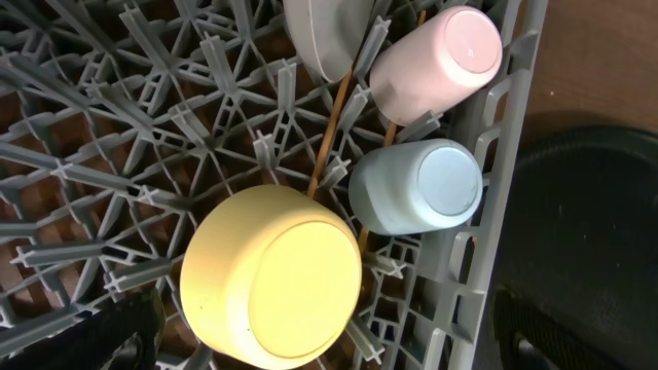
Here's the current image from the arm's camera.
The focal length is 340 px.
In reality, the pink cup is 60 millimeters wide.
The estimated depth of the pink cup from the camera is 224 millimeters.
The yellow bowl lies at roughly 177 millimeters from the camera.
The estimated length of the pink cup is 102 millimeters.
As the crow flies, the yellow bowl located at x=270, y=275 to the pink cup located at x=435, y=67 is 170 millimeters.
